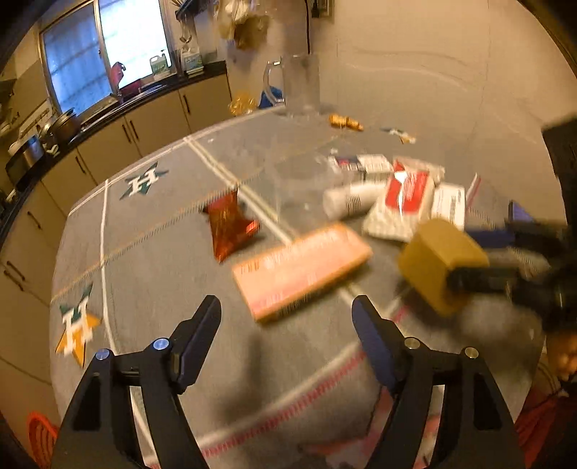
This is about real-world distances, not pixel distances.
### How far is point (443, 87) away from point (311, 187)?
The distance is about 43.5 centimetres.

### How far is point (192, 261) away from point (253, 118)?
The distance is about 39.9 centimetres.

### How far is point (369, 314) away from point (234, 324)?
The distance is about 11.1 centimetres.

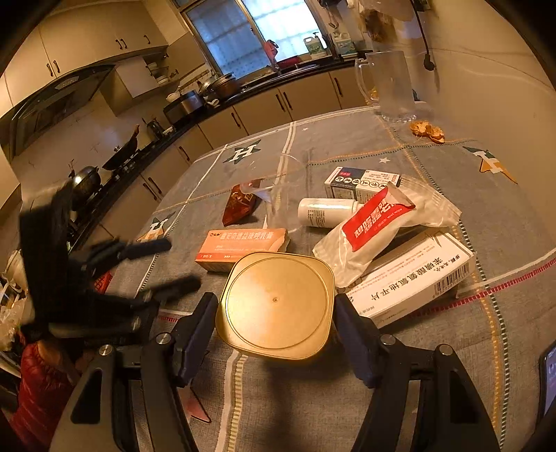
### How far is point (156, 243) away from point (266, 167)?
The distance is about 24.2 centimetres.

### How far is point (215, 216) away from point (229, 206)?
The distance is about 5.6 centimetres.

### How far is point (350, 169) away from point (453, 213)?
The distance is about 12.3 centimetres.

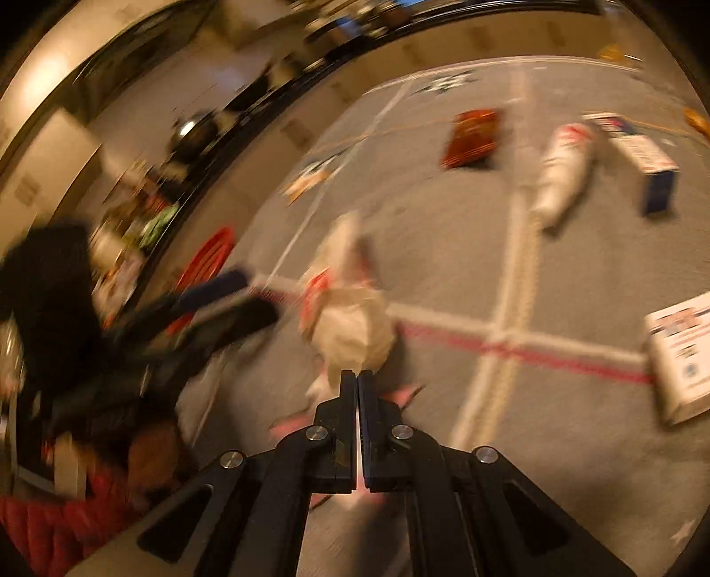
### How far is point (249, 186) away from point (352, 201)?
The distance is about 82.6 centimetres.

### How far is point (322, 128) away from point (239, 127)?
The distance is about 40.3 centimetres.

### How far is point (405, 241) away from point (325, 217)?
The distance is about 11.3 centimetres.

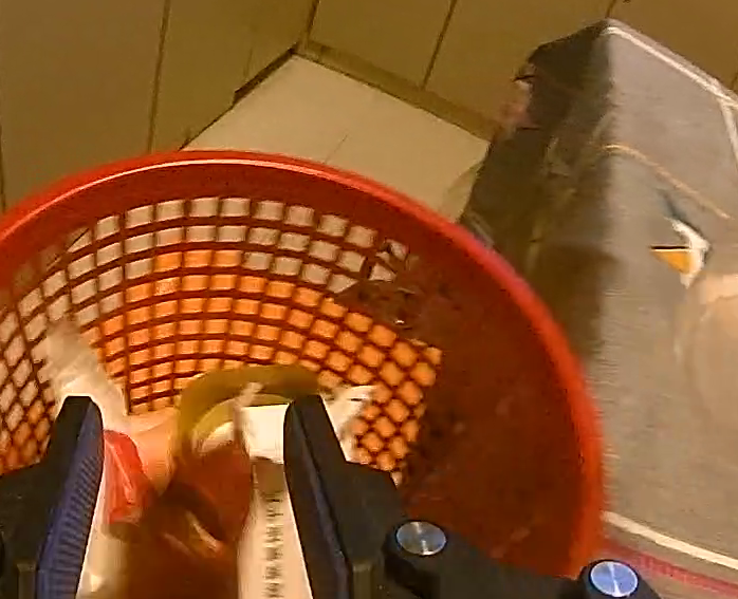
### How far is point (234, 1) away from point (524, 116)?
The distance is about 75.4 centimetres.

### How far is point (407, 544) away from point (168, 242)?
The distance is about 18.4 centimetres.

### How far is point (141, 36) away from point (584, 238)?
The distance is about 85.1 centimetres.

